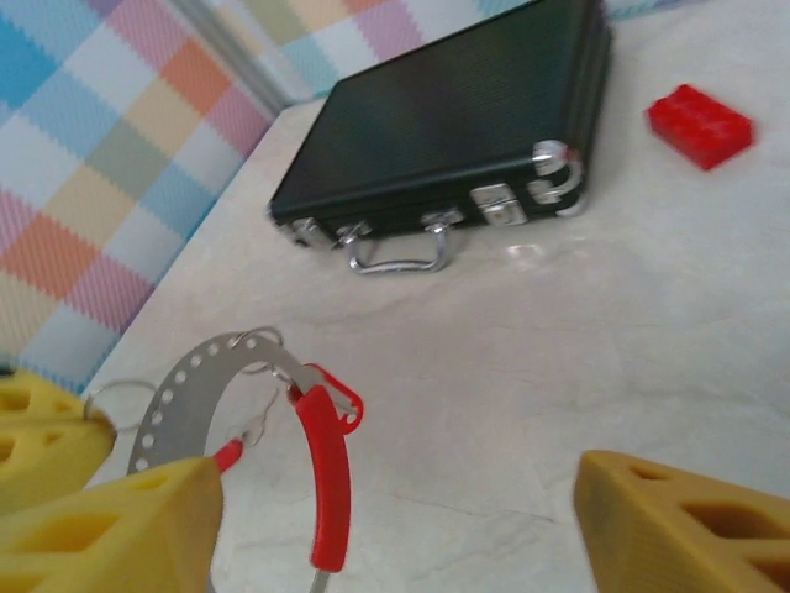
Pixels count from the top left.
Seen from the wrist camera, is moving the black case at [473, 126] toward the red block at [700, 126] a move to the right or to the left?
Answer: Right.
If the gripper moves 50 cm forward, will its fingertips undershoot the red block at [700, 126]?
Answer: No.
If we drive the gripper forward 60 cm, do the fingertips stop short of the point where they'd be even with the black case at [473, 126]?
Answer: No.
